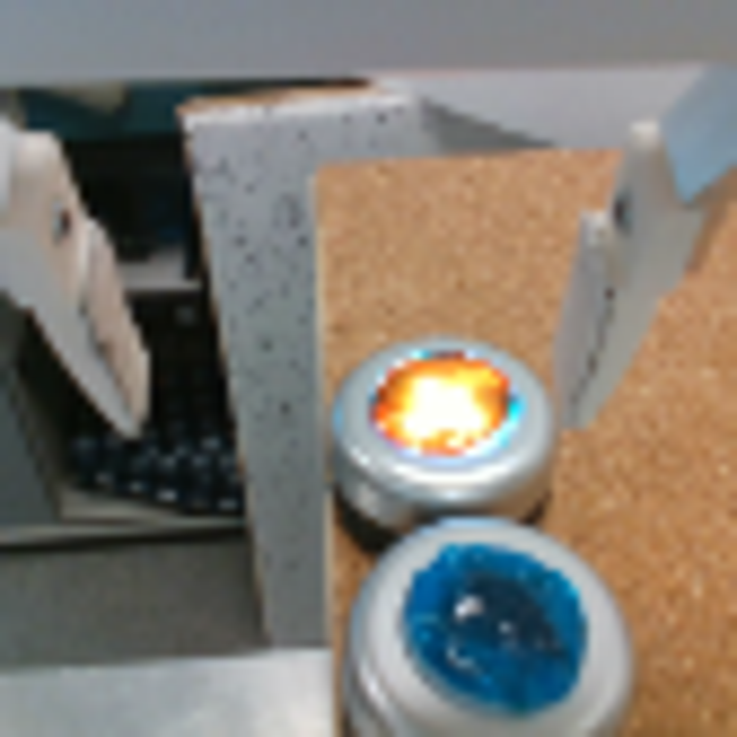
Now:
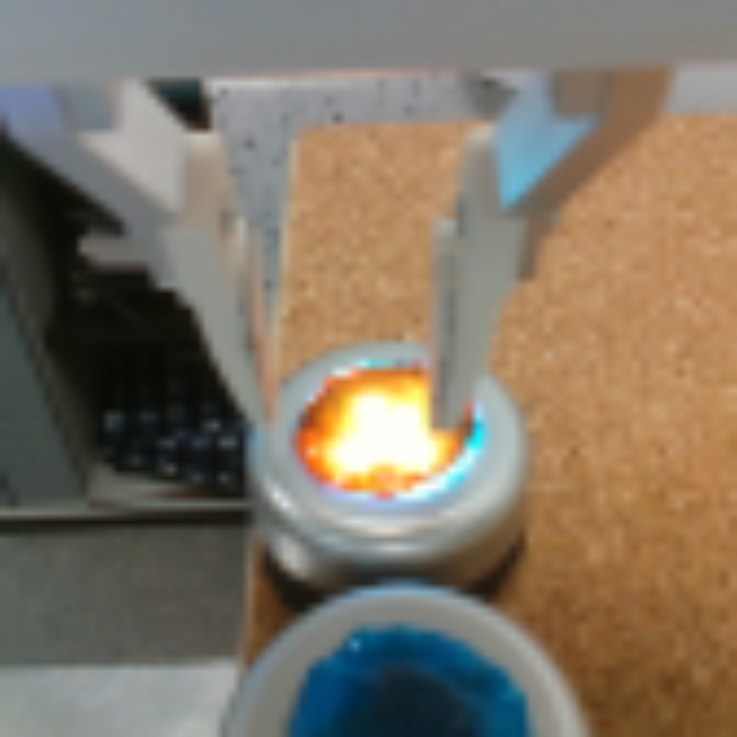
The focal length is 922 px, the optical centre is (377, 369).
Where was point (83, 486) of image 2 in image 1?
[56, 511]
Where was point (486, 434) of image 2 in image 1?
[522, 405]
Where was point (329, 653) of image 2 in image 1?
[425, 564]
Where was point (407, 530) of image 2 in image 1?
[467, 479]
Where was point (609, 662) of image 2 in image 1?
[624, 582]
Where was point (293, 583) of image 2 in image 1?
[373, 525]
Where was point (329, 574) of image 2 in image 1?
[402, 516]
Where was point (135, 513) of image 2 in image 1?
[109, 537]
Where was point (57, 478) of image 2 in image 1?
[29, 504]
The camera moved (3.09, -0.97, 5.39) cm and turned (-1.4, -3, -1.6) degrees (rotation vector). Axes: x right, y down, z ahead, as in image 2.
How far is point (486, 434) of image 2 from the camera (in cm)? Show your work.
Match in image 1: (522, 405)
Lens distortion: small
Without the rotation = (522, 405) rotated by (1.4, 3, 1.6) degrees = (571, 387)
Disparity in x = 571 - 486 = 85 px
Pixels from centre = 571 - 377 = 194 px
Depth = (focal length * move right - pixels from centre * move ahead) / disparity = (922 * 3.09 - 194 * 5.39) / 85 = (2848.98 - 1045.66) / 85 = 1803.32 / 85 = 21.2 cm
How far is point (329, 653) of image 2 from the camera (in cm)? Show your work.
Match in image 1: (425, 564)
Lens distortion: small
Without the rotation = (425, 564) rotated by (1.4, 3, 1.6) degrees = (468, 543)
Disparity in x = 468 - 329 = 139 px
Pixels from centre = 468 - 377 = 91 px
Depth = (focal length * move right - pixels from centre * move ahead) / disparity = (922 * 3.09 - 91 * 5.39) / 139 = (2848.98 - 490.49) / 139 = 2358.49 / 139 = 17.0 cm
